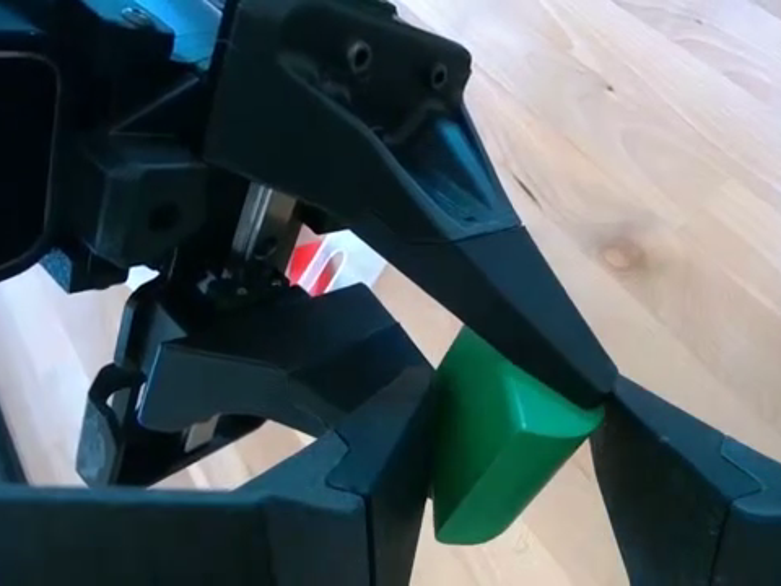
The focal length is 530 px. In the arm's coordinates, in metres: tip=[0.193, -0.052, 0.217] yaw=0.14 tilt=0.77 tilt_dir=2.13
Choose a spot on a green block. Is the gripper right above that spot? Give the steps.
Green block: pixel (493, 440)
Where the gripper would land: (513, 390)
Gap right in the image: about 0.002 m
Gap up in the image: about -0.011 m
Image right, in the arm's axes = (cos(yaw), sin(yaw)) = (cos(0.14), sin(0.14)) = (0.990, 0.140)
Image up, in the arm's axes = (-sin(yaw), cos(yaw)) = (-0.140, 0.990)
Move = gap right * image right + gap up * image up = 0.002 * (0.990, 0.140) + (-0.011) * (-0.140, 0.990) = (0.004, -0.011) m
Target = tip + move = (0.193, -0.052) + (0.004, -0.011) = (0.197, -0.063) m
Distance to move = sqrt(0.004^2 + (-0.011)^2) = 0.012 m
Lined up (within 0.02 m)? 0.012 < 0.02, so yes
